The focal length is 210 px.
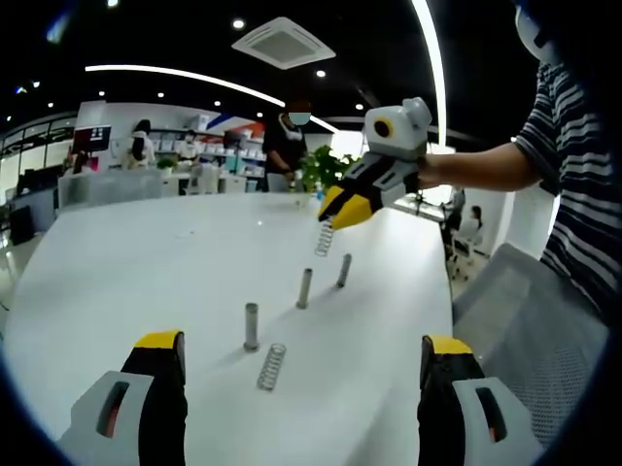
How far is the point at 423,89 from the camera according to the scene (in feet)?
7.708

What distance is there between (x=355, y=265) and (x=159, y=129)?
515.2 centimetres

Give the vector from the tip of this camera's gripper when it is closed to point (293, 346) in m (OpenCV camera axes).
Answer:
(-0.020, 0.056, 0.089)

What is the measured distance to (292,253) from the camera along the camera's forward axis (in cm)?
45.6

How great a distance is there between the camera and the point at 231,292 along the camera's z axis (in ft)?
0.913

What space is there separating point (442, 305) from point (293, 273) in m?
0.293

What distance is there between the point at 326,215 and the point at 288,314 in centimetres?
13.6

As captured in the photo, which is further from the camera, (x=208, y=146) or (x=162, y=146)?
(x=208, y=146)

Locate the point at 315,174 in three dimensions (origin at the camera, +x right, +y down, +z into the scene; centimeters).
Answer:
(3.5, -30.6, 90.7)

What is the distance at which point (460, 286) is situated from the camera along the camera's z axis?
2160mm

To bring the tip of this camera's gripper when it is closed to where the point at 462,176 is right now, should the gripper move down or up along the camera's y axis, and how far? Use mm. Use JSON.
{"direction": "up", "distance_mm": 158}

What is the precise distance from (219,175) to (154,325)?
2903 mm

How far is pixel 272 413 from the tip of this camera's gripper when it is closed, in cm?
8.9

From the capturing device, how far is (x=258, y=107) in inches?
176.36

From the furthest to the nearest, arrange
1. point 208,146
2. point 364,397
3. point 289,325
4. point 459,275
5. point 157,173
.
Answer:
point 208,146
point 459,275
point 157,173
point 289,325
point 364,397

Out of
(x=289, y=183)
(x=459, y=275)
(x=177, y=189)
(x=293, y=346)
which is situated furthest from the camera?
(x=459, y=275)

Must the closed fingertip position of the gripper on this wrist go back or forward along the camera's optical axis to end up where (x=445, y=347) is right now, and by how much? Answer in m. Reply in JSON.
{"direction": "back", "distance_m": 0.039}

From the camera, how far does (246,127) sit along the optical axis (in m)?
4.670

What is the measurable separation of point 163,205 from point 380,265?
864mm

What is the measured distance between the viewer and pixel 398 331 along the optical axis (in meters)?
0.245

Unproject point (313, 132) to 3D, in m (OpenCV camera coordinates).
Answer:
(0.157, -2.964, 5.059)

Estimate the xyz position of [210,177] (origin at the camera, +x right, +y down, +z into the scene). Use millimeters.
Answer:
(-1314, -866, 2471)

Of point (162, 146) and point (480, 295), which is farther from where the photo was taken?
point (162, 146)

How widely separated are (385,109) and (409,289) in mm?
323

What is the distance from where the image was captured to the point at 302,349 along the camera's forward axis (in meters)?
0.202

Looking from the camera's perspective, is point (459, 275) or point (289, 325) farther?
point (459, 275)

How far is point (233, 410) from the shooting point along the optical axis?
0.383ft
